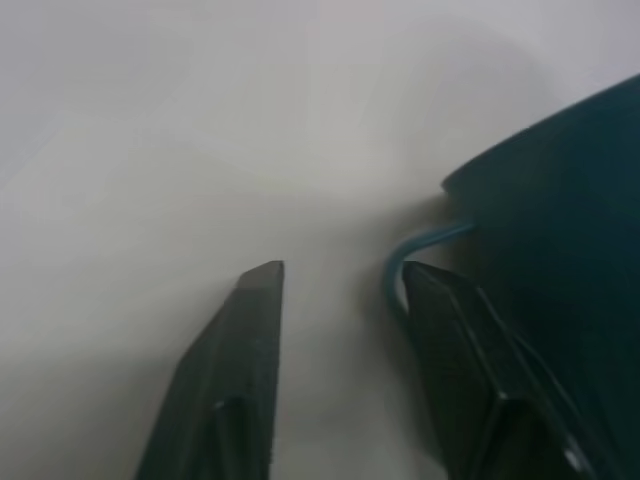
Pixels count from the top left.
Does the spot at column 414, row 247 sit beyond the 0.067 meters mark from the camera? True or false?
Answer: True.
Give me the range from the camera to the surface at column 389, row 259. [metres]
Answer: 0.111 meters from the camera.
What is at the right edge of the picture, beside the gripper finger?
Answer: A dark teal object
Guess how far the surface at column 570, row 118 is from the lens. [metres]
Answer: I'd estimate 0.078 meters.
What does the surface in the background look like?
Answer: It is a plain, smooth, whitish-grey surface.
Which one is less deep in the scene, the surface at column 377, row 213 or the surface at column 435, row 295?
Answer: The nearer one is the surface at column 435, row 295.
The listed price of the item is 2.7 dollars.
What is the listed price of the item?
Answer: 2.7 dollars
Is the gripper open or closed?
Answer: It is open.
